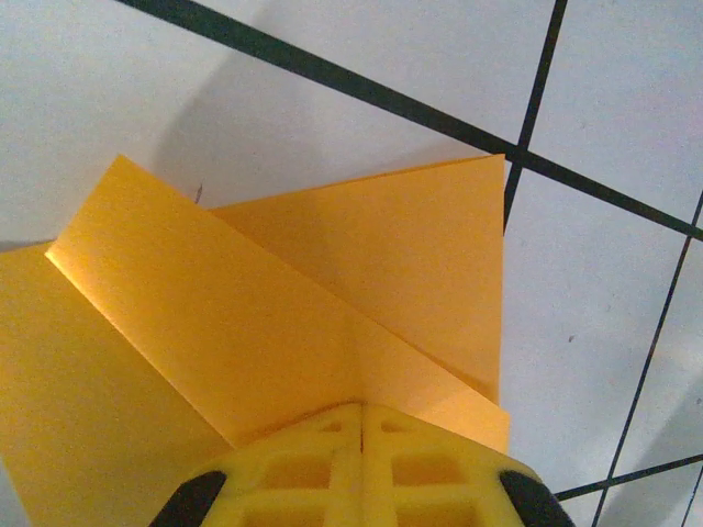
closer to viewer the paper plane at [330, 275] vs point [593, 97]	the paper plane at [330, 275]
viewer distance to point [494, 131]	9 centimeters
larger camera distance point [345, 482] or point [636, 374]	point [636, 374]
point [265, 66] z-depth	7 centimeters
viewer distance to point [135, 284]	6 centimeters
